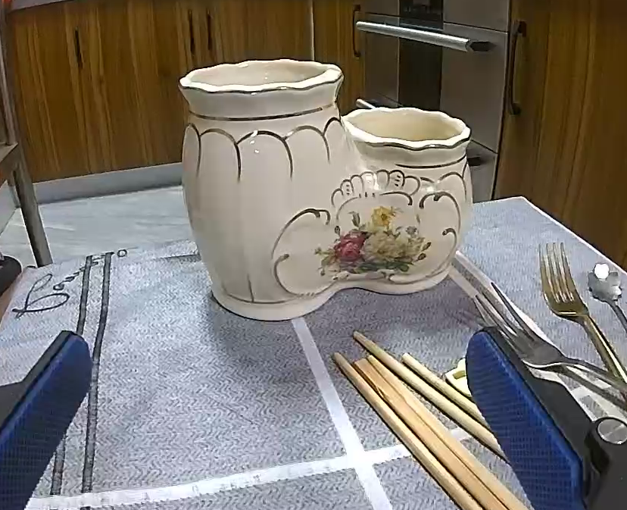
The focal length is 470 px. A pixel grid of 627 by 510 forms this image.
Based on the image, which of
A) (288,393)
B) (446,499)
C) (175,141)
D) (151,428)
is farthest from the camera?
(175,141)

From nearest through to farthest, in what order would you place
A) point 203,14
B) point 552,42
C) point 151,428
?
point 151,428 → point 552,42 → point 203,14

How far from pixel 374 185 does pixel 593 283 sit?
0.172 metres

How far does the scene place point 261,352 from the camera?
24.2 centimetres

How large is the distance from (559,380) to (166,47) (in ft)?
5.189

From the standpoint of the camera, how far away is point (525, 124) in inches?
26.18

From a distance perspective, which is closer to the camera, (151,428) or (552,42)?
(151,428)

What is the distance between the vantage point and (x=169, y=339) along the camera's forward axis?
0.248 meters

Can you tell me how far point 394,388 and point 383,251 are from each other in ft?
0.262

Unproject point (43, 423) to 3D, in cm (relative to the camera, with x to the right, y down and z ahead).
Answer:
(-5.5, 3.7, 8.1)

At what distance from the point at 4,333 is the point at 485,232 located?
13.72 inches

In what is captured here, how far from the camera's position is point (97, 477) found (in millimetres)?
165

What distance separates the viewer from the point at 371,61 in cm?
115.8

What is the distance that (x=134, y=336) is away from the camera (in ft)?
0.806

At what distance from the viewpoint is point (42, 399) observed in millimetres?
83

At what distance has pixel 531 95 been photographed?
0.634 m

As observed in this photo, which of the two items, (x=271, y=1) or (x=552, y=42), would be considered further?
(x=271, y=1)

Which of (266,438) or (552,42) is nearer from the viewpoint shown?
(266,438)

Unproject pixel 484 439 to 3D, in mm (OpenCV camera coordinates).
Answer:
(77, 83, 188)

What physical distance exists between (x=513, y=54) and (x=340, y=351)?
60.3cm

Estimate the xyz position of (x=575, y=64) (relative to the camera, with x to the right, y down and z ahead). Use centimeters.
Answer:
(36.8, -24.8, 53.0)

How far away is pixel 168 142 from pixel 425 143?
1539mm

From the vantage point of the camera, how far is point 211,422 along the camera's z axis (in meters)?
0.201
